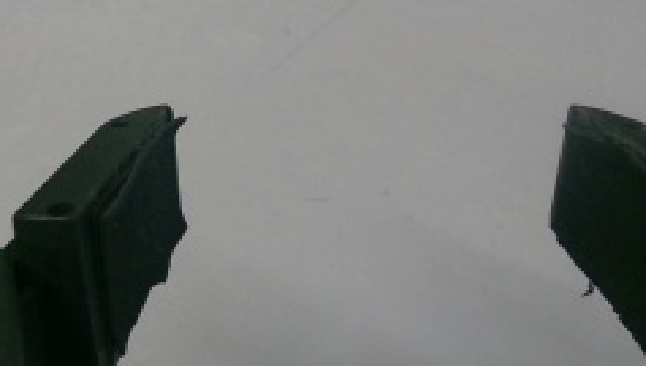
the spot at (33, 131) distance from lens = 22.8cm.
nearest to cam (the spot at (329, 98)|the spot at (196, 291)) = The spot at (196, 291).
closer one (the spot at (272, 107), the spot at (90, 261)) = The spot at (90, 261).
